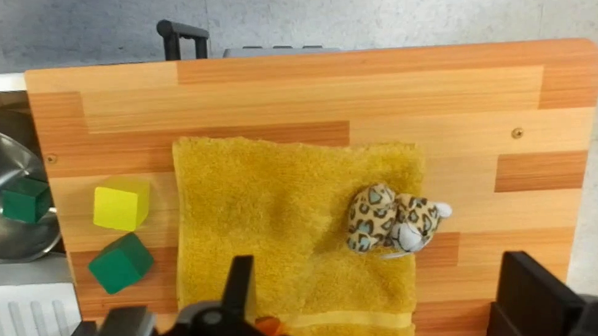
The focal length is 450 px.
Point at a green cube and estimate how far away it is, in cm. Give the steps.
Pixel: (27, 192)
Edges: (21, 221), (32, 178)
Apparent span = sqrt((32 - 21)^2 + (221 - 178)^2) = 44 px
Real span ≈ 4.1 cm
Distance from the camera = focal length * real span / apparent span = 450 * 4.1 / 44 = 41.9 cm
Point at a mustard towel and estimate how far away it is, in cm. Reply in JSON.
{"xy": [265, 191], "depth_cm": 32.9}
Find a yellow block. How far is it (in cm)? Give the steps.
Pixel: (121, 207)
Edges: (119, 229), (123, 177)
Apparent span = sqrt((123 - 119)^2 + (229 - 177)^2) = 52 px
Real span ≈ 3.8 cm
Distance from the camera = focal length * real span / apparent span = 450 * 3.8 / 52 = 32.9 cm
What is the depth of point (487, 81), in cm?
30.7
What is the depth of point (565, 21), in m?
0.884
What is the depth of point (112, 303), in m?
0.367
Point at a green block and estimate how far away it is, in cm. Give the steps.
Pixel: (121, 265)
Edges: (108, 246), (135, 283)
Apparent span = sqrt((135 - 108)^2 + (283 - 246)^2) = 46 px
Real span ≈ 3.4 cm
Distance from the camera = focal length * real span / apparent span = 450 * 3.4 / 46 = 33.3 cm
